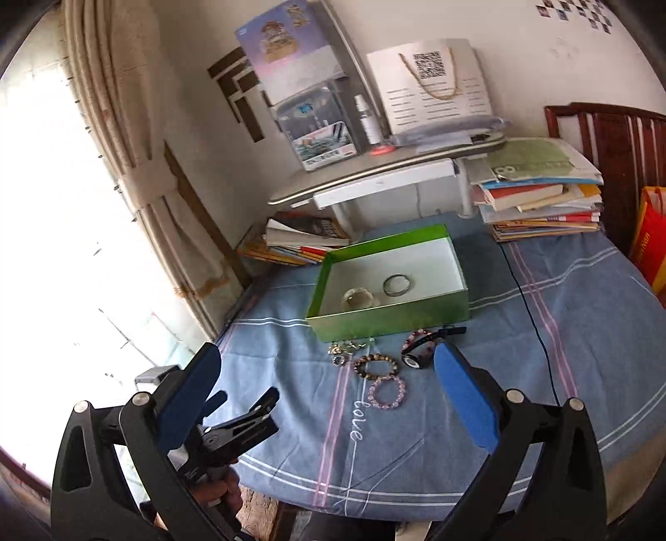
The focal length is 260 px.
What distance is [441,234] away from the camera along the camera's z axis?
0.51 m

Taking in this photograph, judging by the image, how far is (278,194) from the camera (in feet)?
1.68

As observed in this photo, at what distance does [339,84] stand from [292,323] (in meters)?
0.52

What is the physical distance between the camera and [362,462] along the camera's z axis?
27.1cm

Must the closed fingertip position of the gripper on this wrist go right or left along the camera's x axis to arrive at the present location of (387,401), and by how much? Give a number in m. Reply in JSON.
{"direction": "right", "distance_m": 0.084}

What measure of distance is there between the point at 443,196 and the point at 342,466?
687mm

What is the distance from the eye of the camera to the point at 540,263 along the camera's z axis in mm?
373

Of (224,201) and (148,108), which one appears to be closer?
(148,108)

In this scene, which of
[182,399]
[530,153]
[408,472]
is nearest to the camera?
[182,399]

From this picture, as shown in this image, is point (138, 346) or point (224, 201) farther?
point (224, 201)

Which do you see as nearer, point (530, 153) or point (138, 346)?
point (530, 153)

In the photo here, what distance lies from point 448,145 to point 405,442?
45.3 centimetres

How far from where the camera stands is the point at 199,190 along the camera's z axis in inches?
24.23

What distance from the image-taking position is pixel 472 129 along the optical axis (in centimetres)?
33.9

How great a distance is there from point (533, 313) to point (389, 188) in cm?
32.4

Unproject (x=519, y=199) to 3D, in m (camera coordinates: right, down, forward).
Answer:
(0.356, -0.133, 0.371)

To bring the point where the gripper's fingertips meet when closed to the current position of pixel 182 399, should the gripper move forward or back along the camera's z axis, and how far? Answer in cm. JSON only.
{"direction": "back", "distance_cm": 5.6}

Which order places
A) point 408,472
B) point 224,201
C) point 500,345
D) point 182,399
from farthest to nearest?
point 224,201
point 500,345
point 408,472
point 182,399

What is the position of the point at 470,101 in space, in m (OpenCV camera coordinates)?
(0.299, -0.357, 0.393)

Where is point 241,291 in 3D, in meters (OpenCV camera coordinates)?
(-0.250, 0.059, 0.702)

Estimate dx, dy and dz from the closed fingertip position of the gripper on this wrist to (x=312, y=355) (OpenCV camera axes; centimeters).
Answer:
(-3.3, 12.3, 33.5)

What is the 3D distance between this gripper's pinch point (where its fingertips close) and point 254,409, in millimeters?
170

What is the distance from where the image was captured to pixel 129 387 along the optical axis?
43.7cm

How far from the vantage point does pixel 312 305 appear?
472 millimetres

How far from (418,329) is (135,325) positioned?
0.65 meters

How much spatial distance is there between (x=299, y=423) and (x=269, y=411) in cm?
15.3

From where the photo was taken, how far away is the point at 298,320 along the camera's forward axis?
557 millimetres
